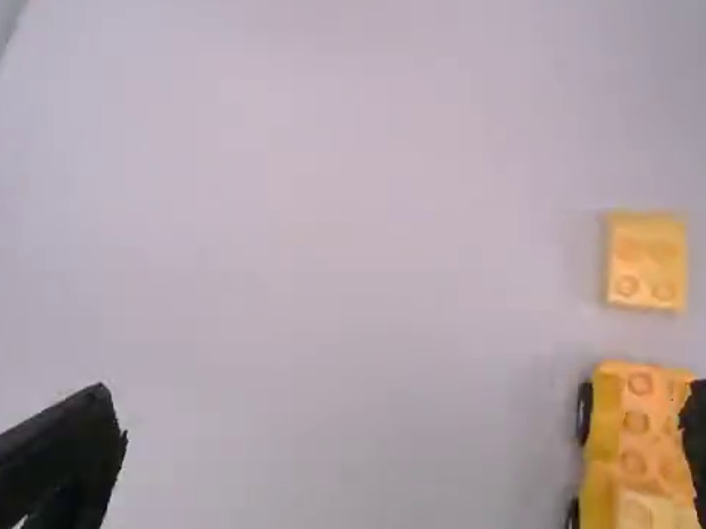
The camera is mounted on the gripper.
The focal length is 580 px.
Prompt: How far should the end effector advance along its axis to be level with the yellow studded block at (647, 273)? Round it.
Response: approximately 15 centimeters

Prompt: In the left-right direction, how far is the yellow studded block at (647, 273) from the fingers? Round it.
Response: 11 centimeters to the right

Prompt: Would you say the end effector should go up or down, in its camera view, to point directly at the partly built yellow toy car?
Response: down

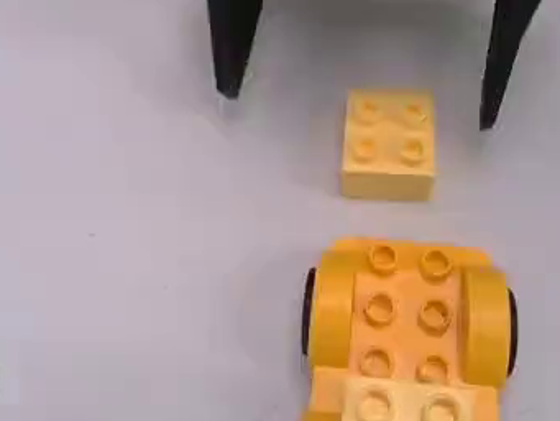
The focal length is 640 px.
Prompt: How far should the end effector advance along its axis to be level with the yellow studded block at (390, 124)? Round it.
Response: approximately 14 centimeters

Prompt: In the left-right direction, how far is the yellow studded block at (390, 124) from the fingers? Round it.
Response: 3 centimeters to the right

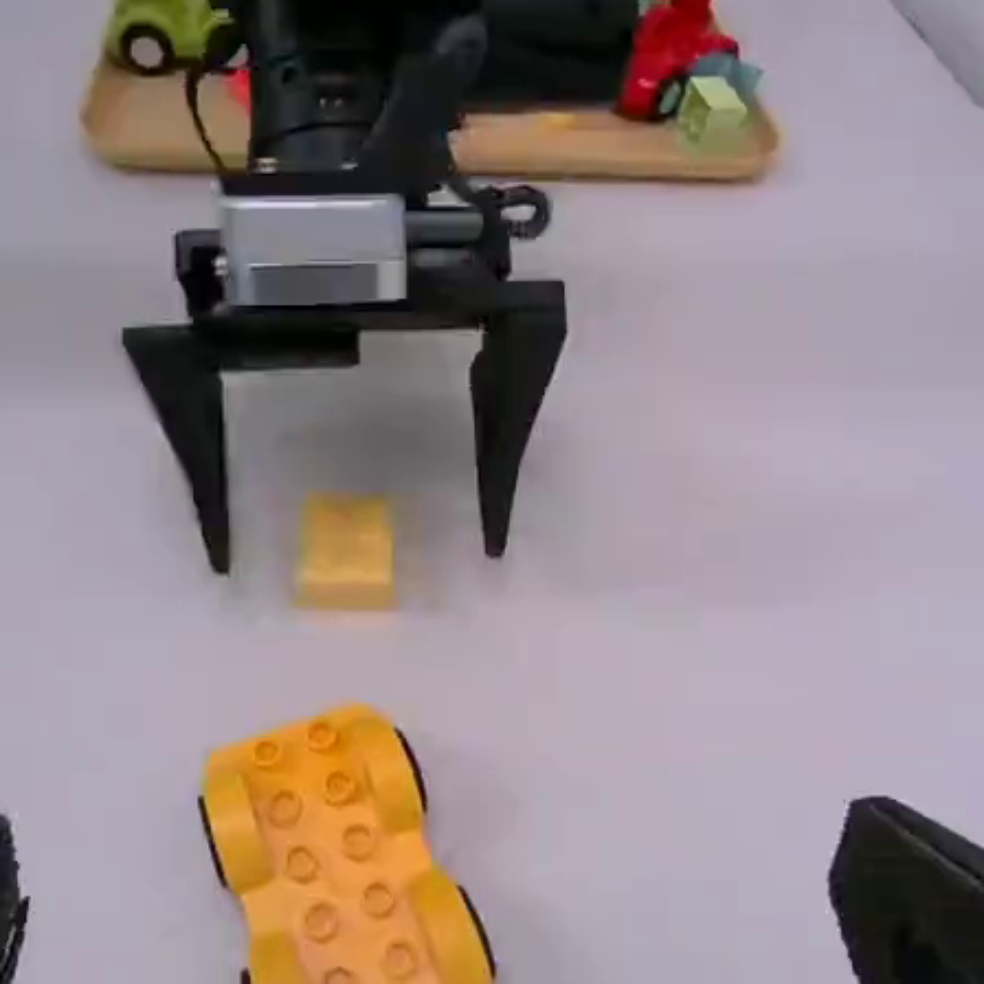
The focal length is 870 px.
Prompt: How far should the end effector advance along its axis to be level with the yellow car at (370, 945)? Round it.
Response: approximately 8 centimeters

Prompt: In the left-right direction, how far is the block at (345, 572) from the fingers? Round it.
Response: 3 centimeters to the left

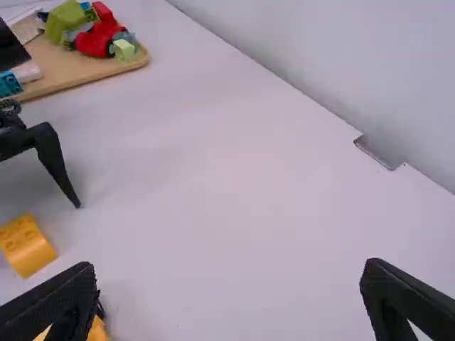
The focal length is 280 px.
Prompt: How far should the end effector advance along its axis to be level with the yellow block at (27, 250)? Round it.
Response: approximately 12 centimeters

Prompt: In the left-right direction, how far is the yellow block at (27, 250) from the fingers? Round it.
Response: 18 centimeters to the left

